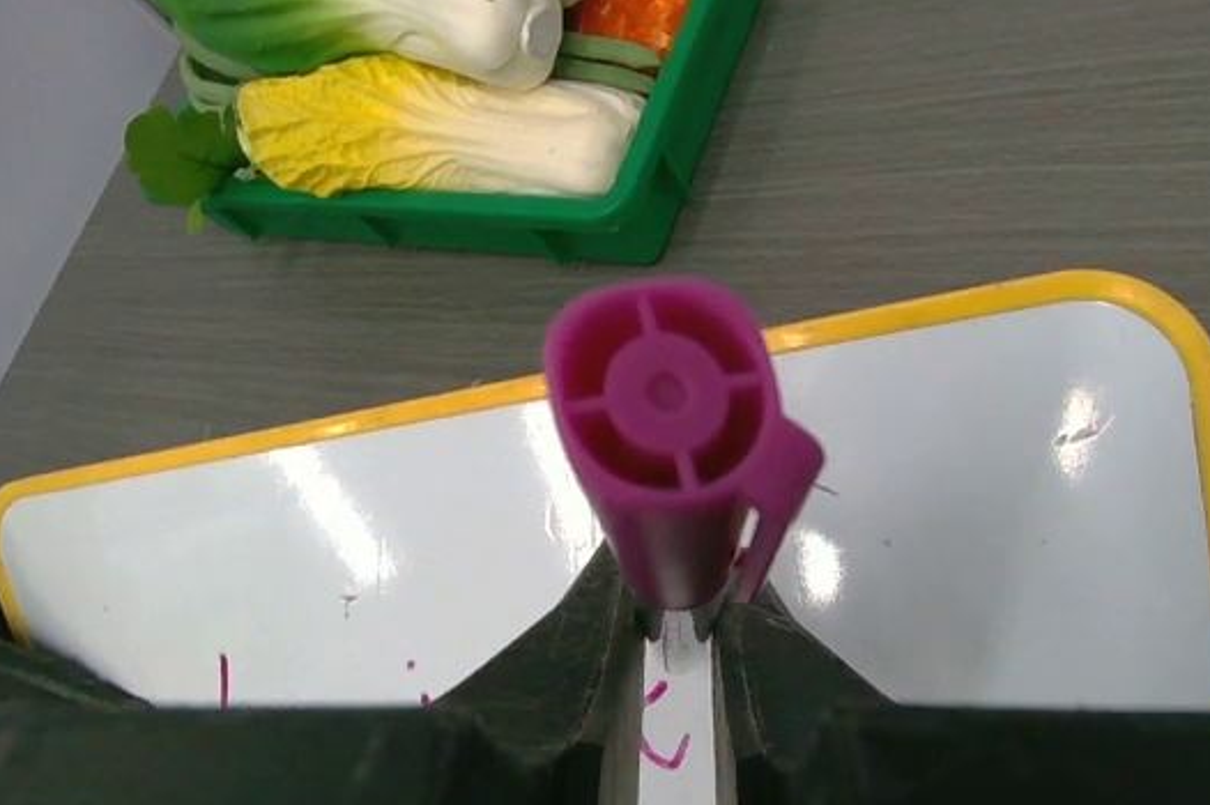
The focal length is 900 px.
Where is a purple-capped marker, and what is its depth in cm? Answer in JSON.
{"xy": [679, 438], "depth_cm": 5.3}
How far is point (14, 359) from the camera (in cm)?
65.0
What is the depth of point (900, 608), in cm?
19.1
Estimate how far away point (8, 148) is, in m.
0.680
